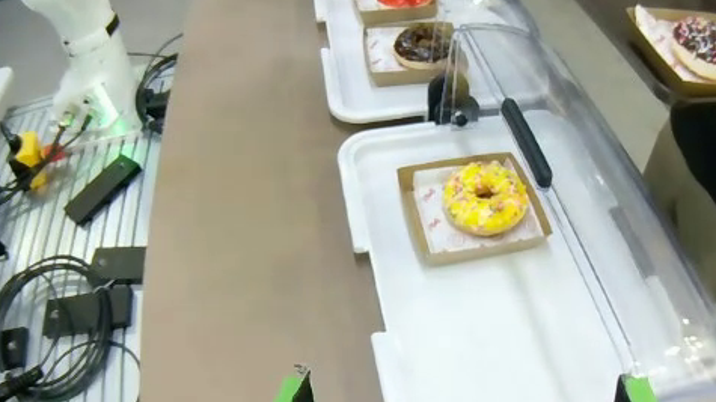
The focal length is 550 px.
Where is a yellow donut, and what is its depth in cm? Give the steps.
Position in the image: (484, 197)
Edges: (443, 198), (528, 198)
Size in pixels = 528 - 443 = 85 px
Actual size ≈ 9.3 cm
Distance from the camera = focal length × actual size / size in pixels = 550 × 9.3 / 85 = 60.2 cm
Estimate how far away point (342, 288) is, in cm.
56.0
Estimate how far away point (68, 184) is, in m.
0.824
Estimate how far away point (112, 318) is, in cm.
66.3
